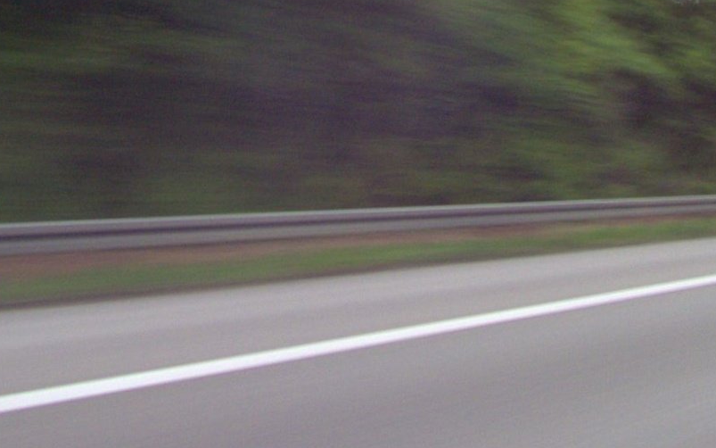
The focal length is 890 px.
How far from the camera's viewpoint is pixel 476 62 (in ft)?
65.2

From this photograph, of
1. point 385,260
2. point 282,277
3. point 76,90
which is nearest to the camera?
point 282,277

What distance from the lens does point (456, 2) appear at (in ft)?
63.7

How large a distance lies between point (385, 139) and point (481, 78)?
2771mm

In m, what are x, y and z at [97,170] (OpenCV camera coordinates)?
(-4.25, -0.84, 14.20)

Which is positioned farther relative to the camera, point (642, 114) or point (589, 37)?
point (642, 114)

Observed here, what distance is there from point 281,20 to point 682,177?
47.7ft

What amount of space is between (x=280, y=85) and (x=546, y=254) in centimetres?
595

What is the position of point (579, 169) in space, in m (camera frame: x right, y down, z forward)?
(5.44, -1.32, 22.21)

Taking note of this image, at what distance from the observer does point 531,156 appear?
2098 centimetres

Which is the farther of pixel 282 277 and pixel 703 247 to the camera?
pixel 703 247

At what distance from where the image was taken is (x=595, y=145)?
23.5m

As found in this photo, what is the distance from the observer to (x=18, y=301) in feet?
28.3

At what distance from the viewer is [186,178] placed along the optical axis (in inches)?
576

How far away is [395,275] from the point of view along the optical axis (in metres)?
11.2

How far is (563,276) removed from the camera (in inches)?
450

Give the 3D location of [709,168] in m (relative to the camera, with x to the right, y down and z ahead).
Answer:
(10.74, -1.68, 27.84)

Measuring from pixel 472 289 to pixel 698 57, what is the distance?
63.8 ft

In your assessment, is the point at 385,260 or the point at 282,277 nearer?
the point at 282,277

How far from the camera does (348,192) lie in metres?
17.5

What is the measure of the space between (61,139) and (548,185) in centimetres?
1131

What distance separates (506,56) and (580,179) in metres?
3.48

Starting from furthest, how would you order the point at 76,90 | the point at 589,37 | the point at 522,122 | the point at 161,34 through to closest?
the point at 589,37, the point at 522,122, the point at 161,34, the point at 76,90
